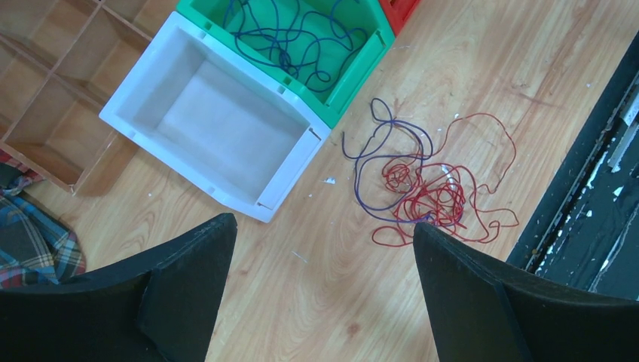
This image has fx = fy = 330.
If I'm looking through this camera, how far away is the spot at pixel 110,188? Maybe 14.5in.
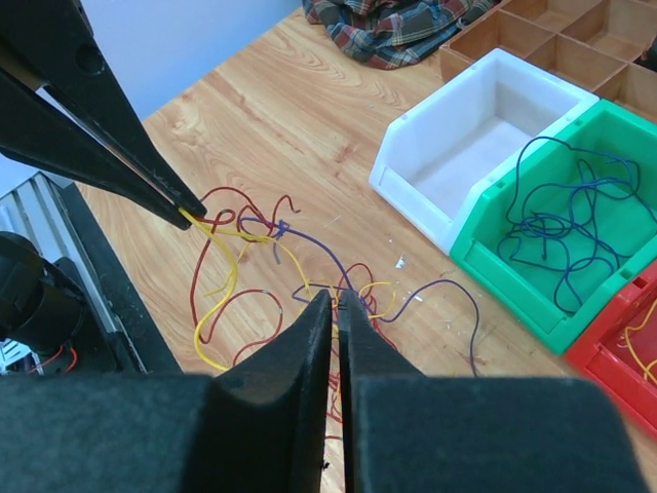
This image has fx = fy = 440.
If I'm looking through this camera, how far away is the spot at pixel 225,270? Maybe 19.3in.
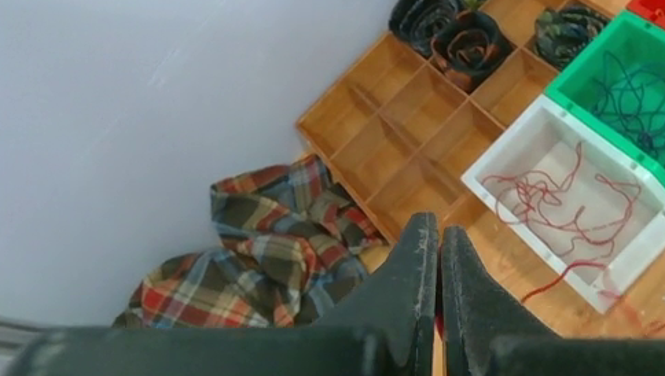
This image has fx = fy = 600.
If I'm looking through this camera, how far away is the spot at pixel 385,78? Maybe 30.2in.
